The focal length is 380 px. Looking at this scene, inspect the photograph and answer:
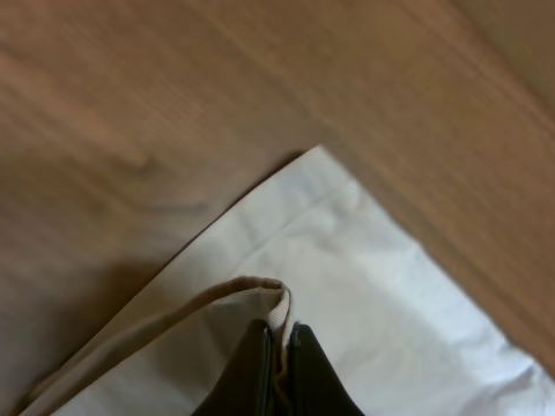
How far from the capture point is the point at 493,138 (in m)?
0.30

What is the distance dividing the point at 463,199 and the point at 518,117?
103 millimetres

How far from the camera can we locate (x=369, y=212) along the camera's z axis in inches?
9.81

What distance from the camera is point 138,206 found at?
7.88 inches

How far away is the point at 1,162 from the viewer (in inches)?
7.15

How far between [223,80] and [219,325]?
0.14 metres

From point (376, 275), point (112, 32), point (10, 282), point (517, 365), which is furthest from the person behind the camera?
point (517, 365)

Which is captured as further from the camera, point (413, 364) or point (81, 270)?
point (413, 364)

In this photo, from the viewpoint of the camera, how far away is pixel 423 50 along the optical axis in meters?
0.29

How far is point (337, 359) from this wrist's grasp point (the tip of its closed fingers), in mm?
148

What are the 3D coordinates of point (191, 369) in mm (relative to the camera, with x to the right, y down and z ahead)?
(-44, 83, 194)

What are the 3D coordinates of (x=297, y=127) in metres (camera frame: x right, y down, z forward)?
(0.013, -0.051, 0.239)

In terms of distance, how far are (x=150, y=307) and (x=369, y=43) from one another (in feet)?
0.75

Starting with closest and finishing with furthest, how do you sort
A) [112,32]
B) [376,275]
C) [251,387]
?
1. [251,387]
2. [112,32]
3. [376,275]

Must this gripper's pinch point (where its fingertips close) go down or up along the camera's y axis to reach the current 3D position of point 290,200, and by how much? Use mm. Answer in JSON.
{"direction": "up", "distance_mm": 39}

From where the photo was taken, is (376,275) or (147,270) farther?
(376,275)

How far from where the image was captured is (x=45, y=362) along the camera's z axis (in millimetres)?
176

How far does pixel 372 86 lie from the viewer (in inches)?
10.42

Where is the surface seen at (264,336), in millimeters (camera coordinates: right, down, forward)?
(-3, 29, 83)

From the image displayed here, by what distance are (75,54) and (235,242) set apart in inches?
5.19

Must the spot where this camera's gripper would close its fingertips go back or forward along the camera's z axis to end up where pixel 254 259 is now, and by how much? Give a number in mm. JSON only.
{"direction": "forward", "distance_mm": 122}

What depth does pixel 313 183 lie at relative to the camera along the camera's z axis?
9.36 inches

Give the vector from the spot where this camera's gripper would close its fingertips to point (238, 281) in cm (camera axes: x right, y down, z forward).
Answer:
(-2.2, 0.7, 11.7)

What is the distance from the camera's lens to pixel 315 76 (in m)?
0.25

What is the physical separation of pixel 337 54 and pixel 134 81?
135mm

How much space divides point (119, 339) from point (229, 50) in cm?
17.5
